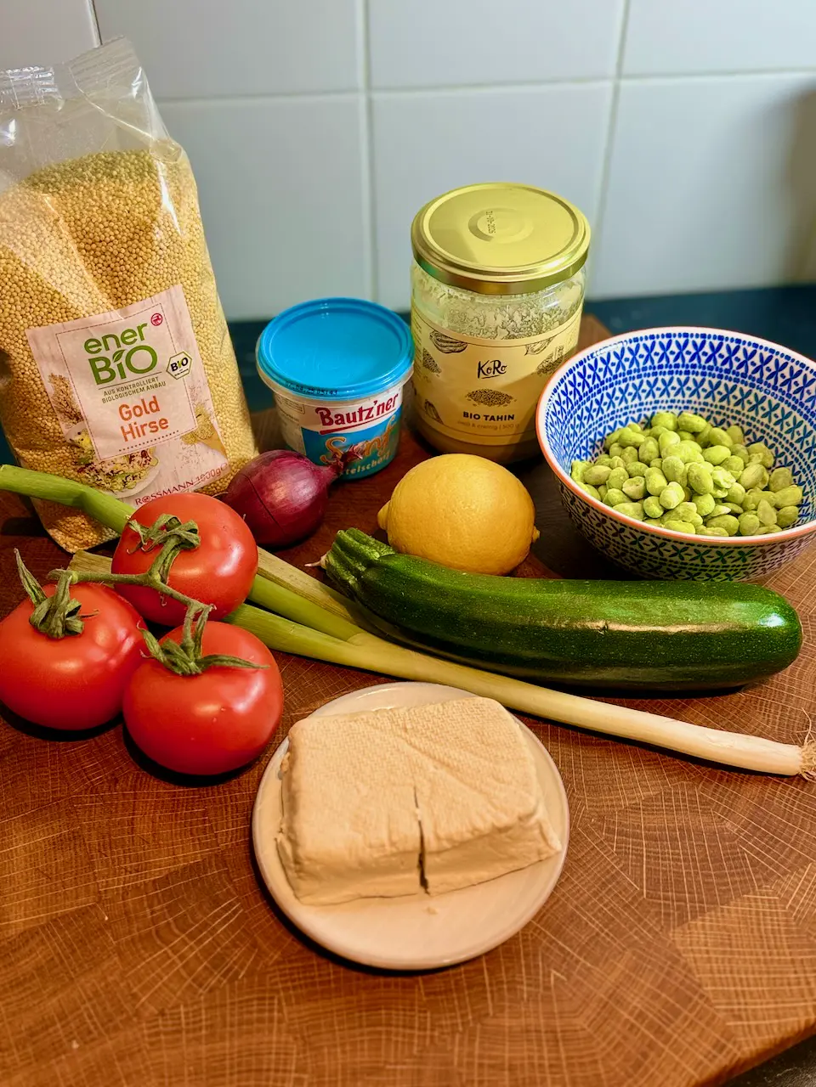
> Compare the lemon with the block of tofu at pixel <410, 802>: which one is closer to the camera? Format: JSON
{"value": "block of tofu"}
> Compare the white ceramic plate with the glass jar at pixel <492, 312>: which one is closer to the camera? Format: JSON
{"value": "white ceramic plate"}
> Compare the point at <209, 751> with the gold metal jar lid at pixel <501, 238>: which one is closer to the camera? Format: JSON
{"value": "point at <209, 751>"}
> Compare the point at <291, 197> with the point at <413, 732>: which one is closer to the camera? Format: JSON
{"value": "point at <413, 732>"}
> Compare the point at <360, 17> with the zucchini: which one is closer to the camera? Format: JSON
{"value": "zucchini"}
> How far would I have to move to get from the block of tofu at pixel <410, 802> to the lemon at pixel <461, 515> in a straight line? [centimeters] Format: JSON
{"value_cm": 14.9}
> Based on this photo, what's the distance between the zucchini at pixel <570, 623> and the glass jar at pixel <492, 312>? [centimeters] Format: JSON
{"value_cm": 15.5}
